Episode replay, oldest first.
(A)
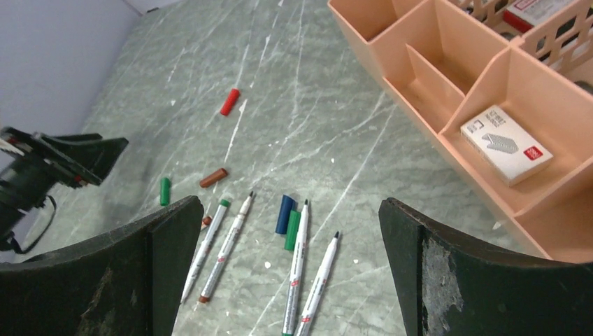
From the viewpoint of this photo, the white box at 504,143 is 0.214 m away.
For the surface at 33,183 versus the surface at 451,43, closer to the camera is the surface at 451,43.
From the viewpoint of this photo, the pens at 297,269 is 0.294 m away.
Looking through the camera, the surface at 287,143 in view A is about 0.372 m away.
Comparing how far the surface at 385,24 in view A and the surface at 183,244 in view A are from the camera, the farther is the surface at 385,24 in view A.
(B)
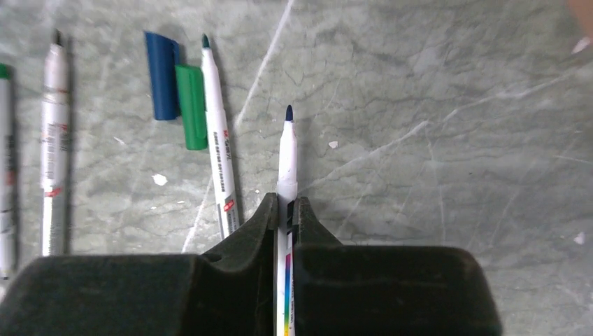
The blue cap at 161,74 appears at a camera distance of 0.146 m.
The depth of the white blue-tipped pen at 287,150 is 0.145 m.
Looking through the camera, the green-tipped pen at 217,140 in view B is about 0.151 m away.
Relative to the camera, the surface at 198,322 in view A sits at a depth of 0.337 m.
